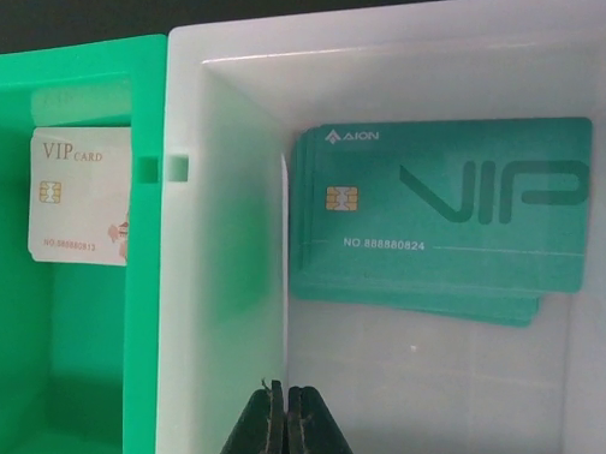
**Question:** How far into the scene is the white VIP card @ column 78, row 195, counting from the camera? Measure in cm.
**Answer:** 18.8 centimetres from the camera.

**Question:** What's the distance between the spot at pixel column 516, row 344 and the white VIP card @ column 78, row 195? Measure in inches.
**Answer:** My estimate is 6.9 inches.

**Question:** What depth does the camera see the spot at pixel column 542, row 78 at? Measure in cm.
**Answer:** It's roughly 11.6 centimetres from the lens.

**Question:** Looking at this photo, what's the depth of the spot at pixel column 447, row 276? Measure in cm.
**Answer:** It's roughly 15.8 centimetres from the lens.

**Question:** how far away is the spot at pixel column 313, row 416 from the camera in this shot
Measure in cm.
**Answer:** 7.4 centimetres.

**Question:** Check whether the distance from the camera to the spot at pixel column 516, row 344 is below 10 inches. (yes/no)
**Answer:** yes

